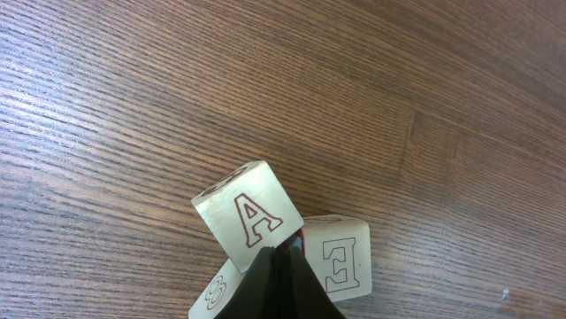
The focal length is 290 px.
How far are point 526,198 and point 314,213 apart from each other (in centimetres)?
16.6

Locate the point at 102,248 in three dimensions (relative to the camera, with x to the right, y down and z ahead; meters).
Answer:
(-0.072, 0.035, 0.112)

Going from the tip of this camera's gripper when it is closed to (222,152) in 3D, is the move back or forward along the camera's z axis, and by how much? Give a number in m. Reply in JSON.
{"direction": "forward", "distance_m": 0.036}

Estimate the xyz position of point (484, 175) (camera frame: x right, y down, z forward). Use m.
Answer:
(0.132, 0.010, 0.187)

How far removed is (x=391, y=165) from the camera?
0.162 metres

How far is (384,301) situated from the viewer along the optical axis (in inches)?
6.12

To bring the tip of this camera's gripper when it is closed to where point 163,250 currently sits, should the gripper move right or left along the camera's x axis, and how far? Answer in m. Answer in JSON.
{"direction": "left", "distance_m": 0.049}

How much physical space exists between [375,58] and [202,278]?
0.479ft

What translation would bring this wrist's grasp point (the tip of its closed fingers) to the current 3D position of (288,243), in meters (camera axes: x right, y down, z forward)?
(0.003, -0.002, 0.015)

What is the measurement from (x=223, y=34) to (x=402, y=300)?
16.9cm

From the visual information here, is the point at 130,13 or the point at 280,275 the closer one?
the point at 280,275

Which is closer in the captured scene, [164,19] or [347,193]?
[164,19]

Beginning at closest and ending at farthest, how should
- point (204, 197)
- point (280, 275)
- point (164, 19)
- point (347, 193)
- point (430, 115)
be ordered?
point (280, 275) < point (204, 197) < point (164, 19) < point (347, 193) < point (430, 115)

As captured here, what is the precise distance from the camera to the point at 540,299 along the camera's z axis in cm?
19.9

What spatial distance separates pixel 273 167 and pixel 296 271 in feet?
0.230

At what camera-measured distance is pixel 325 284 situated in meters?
0.111

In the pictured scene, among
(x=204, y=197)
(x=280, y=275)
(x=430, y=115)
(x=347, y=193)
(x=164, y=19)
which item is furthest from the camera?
(x=430, y=115)

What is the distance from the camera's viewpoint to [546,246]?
20.5 centimetres

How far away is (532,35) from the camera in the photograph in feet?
0.702

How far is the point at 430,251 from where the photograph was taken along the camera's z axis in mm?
168

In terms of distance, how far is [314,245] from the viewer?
0.362 ft

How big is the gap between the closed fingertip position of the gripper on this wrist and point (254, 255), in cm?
1.2

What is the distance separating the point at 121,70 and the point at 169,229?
0.069 metres

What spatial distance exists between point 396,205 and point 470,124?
0.080 meters

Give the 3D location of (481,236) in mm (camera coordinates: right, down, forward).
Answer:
(128, 49, 184)

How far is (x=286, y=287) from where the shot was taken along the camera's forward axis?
0.244 feet
